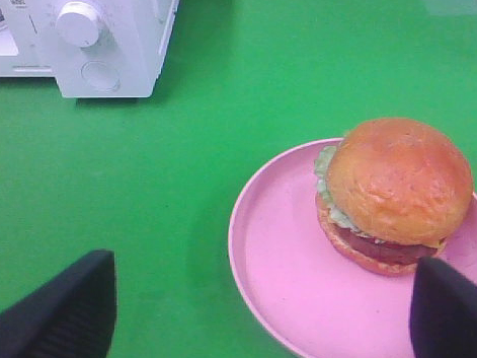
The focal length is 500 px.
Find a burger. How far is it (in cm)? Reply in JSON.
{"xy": [395, 188], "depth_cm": 33.2}
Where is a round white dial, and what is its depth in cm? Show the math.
Location: (80, 25)
Endpoints: (69, 42), (90, 5)
Size in the image = √((90 − 69)² + (42 − 5)²) = 43 px
Real size ≈ 3.8 cm
Depth = focal length × real size ÷ size in the image = 500 × 3.8 ÷ 43 = 44.2 cm
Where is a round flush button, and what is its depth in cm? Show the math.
Location: (102, 76)
Endpoints: (82, 76), (118, 76)
Size in the image = 118 − 82 = 36 px
Real size ≈ 3.5 cm
Depth = focal length × real size ÷ size in the image = 500 × 3.5 ÷ 36 = 48.6 cm
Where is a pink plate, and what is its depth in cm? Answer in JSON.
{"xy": [339, 314], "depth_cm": 37.1}
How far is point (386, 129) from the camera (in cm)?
35.8
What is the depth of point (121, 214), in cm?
43.9
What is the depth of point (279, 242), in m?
0.412
